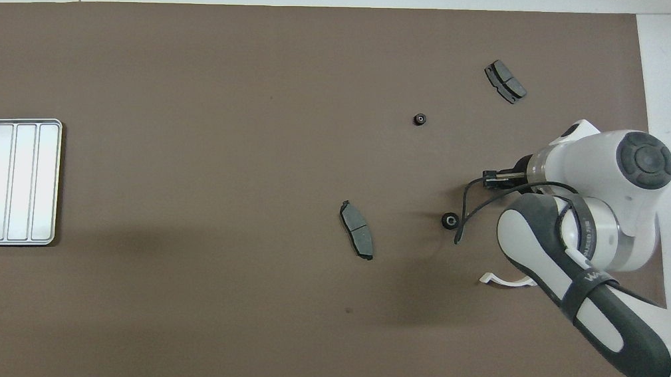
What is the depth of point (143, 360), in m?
0.83
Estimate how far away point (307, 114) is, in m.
0.90
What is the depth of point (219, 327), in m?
0.85
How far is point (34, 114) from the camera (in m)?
0.89
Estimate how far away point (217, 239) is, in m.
0.86
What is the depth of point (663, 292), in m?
0.86
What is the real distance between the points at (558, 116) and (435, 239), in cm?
35.0
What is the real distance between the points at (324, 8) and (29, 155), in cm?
65.5
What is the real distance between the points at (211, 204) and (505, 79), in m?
0.63
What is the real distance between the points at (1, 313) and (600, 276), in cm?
91.8
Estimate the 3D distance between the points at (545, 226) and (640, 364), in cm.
16.8
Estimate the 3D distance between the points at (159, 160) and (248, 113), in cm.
19.5
